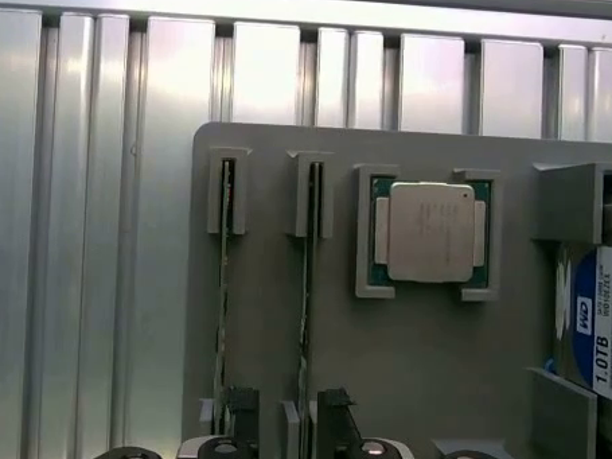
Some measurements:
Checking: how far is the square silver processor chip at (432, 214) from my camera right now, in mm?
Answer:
Around 229mm.
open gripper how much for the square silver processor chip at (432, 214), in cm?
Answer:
Around 3.8cm.
